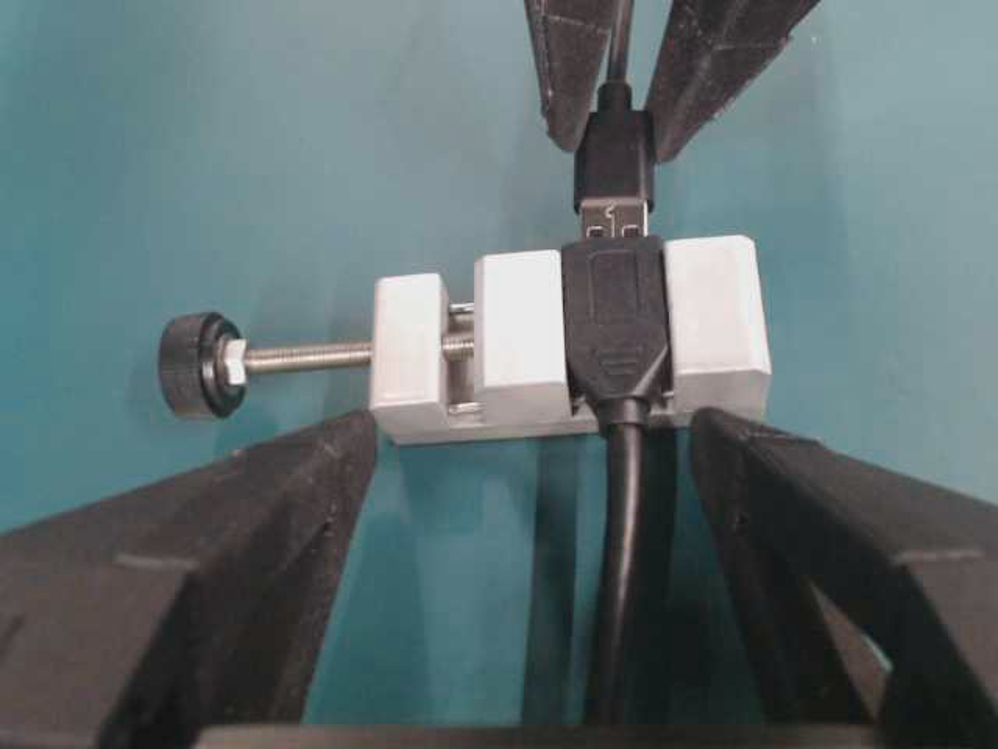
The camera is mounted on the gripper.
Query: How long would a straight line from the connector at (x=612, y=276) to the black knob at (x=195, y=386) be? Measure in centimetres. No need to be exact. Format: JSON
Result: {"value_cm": 7}
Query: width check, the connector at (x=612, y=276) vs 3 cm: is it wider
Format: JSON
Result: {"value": false}
